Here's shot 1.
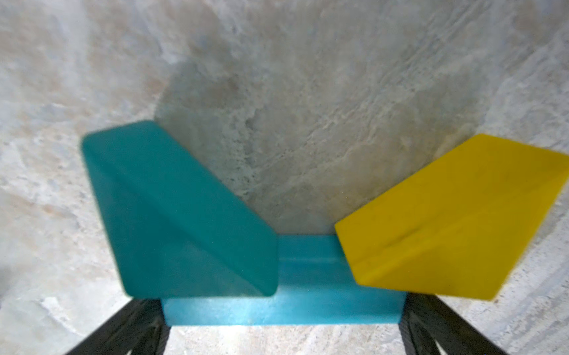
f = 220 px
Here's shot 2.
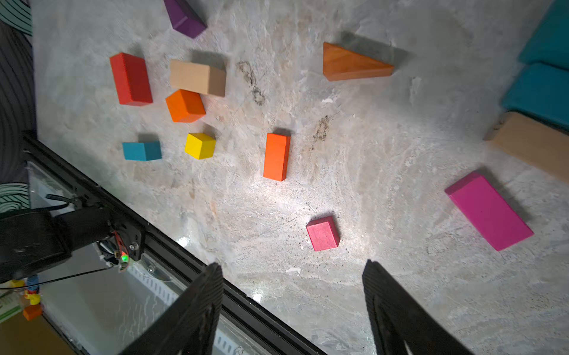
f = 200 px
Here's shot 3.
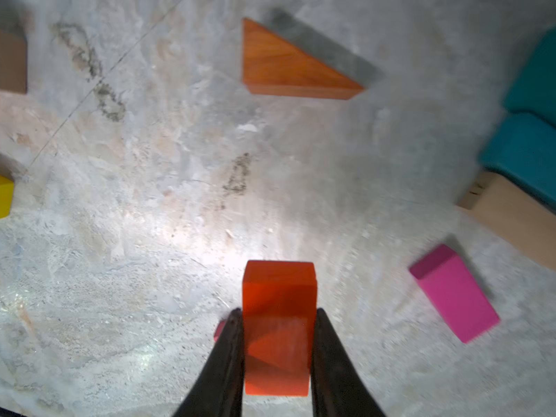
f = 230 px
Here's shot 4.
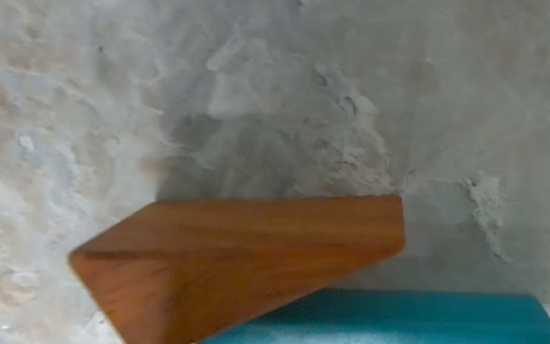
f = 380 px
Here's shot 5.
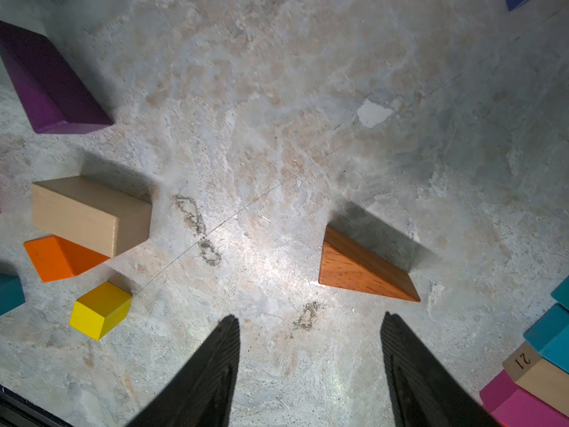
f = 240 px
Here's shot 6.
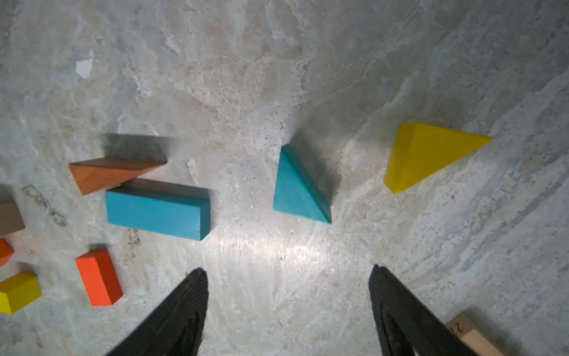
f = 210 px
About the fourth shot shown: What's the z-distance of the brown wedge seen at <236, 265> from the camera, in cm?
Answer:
Maybe 8.1 centimetres.
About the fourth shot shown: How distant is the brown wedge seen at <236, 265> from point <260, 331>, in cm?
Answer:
approx 2.2 centimetres
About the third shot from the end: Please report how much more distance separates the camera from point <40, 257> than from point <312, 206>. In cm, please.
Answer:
It's 2.7 centimetres deeper.
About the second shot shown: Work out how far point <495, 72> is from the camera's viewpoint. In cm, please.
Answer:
16.3 centimetres.
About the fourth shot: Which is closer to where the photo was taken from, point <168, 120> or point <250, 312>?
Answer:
Pretty sure it's point <250, 312>.
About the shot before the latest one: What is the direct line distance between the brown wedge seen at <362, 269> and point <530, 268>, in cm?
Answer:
About 11.0 centimetres apart.
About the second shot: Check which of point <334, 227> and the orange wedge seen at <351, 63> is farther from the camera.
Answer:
Point <334, 227> sits farther back.
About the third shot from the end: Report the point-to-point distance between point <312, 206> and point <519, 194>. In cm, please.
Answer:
That's roughly 5.4 centimetres.
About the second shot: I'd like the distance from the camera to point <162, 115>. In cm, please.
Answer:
Close to 29.2 centimetres.
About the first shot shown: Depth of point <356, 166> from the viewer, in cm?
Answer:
Depth: 8.1 centimetres.
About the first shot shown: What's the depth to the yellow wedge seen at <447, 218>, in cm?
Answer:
6.3 centimetres or so.
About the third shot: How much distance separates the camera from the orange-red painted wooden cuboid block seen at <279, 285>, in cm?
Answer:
7.8 centimetres.
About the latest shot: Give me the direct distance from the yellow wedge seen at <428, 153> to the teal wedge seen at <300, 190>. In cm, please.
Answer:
About 7.7 centimetres.
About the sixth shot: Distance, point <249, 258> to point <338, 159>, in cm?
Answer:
It comes to 10.8 centimetres.
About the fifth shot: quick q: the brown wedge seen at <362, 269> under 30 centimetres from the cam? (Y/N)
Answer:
Y
